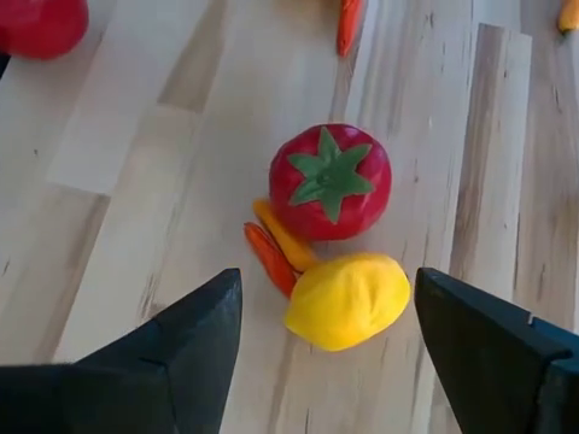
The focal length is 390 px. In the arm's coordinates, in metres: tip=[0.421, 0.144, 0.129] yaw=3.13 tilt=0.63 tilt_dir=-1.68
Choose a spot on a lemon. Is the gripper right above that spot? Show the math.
Lemon: pixel (346, 299)
Where the gripper would land: (307, 303)
Offset right in the image ~ 0.019 m
Offset up in the image ~ 0.002 m
Image right, in the arm's axes = (cos(yaw), sin(yaw)) = (cos(3.13), sin(3.13)) = (-1.000, 0.012)
Image up, in the arm's axes = (-sin(yaw), cos(yaw)) = (-0.012, -1.000)
Move = offset right * image right + offset up * image up = 0.019 * (-1.000, 0.012) + 0.002 * (-0.012, -1.000) = (-0.019, -0.002) m
Target = tip + move = (0.421, 0.144) + (-0.019, -0.002) = (0.402, 0.142) m
Length of the move = sqrt((-0.019)**2 + (-0.002)**2) = 0.019 m
Lined up (within 0.02 m)? 0.019 < 0.02, so yes
